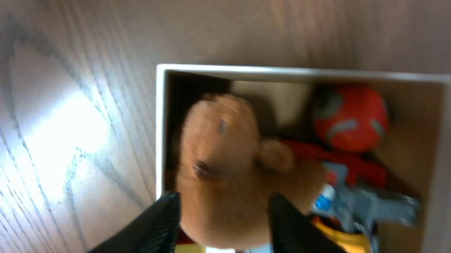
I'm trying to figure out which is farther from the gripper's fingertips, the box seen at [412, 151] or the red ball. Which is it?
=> the box
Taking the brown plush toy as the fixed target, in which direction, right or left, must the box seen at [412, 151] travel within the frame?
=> left
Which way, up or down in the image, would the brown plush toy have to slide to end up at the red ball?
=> up
